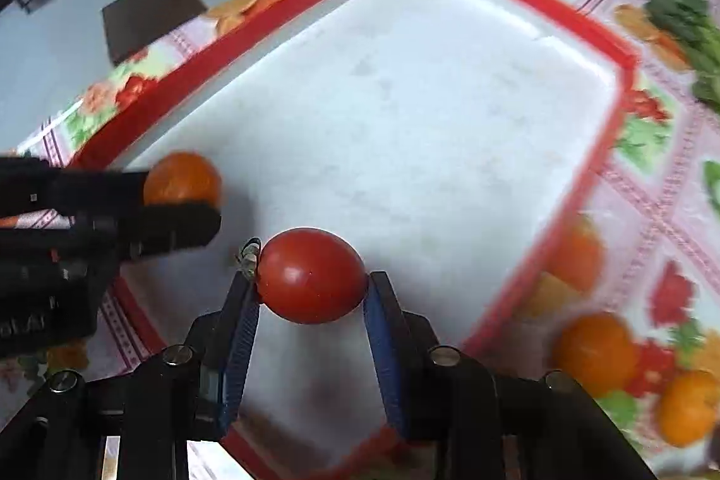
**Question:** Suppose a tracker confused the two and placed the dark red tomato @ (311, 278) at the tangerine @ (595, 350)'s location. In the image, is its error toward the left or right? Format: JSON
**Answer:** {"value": "right"}

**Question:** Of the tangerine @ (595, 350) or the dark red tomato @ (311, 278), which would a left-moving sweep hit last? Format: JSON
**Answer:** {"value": "the dark red tomato"}

